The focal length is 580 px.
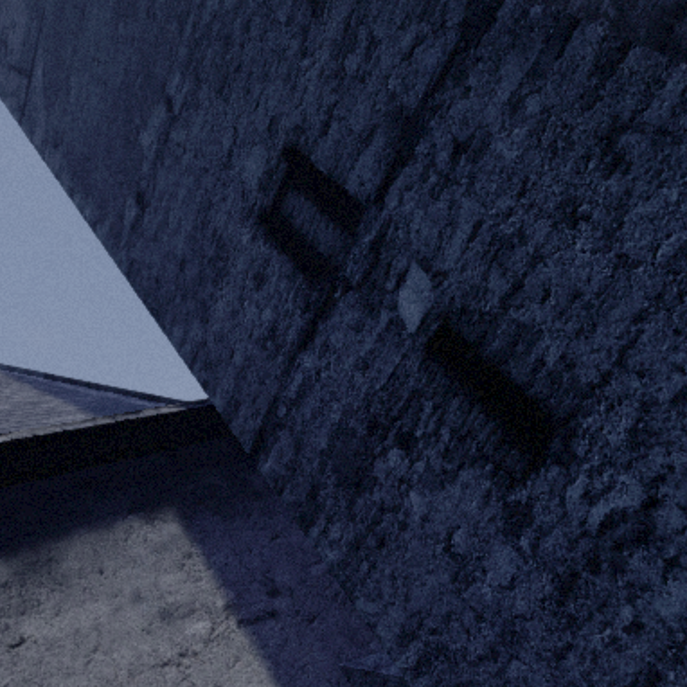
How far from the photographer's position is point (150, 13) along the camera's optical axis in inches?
194

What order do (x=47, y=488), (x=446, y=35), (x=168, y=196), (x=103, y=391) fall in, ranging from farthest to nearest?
(x=103, y=391) > (x=168, y=196) > (x=47, y=488) > (x=446, y=35)

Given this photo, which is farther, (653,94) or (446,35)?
(446,35)

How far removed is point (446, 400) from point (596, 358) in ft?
2.80

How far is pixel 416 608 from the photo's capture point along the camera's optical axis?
3283 mm

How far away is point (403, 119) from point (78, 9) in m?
4.50

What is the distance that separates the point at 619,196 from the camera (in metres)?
2.30

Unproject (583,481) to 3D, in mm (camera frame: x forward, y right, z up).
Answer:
(2516, 1092, -621)

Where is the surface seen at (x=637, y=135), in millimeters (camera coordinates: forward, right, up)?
(2231, 1229, 870)

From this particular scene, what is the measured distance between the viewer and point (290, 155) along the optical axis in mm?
3794

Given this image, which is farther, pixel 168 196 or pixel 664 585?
pixel 168 196

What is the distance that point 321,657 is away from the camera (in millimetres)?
4176

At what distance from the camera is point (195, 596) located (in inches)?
165

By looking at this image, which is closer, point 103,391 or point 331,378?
point 331,378

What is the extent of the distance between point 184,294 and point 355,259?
191cm

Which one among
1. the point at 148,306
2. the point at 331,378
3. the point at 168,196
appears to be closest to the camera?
the point at 331,378

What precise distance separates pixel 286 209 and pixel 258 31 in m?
1.27

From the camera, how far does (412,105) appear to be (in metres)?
3.05

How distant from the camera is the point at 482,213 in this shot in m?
2.79

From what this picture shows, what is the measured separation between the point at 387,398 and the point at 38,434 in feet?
7.34

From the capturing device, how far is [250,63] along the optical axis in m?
4.03

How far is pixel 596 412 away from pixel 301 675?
2835 millimetres

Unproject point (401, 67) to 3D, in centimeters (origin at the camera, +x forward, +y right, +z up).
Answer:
(309, 33, 153)
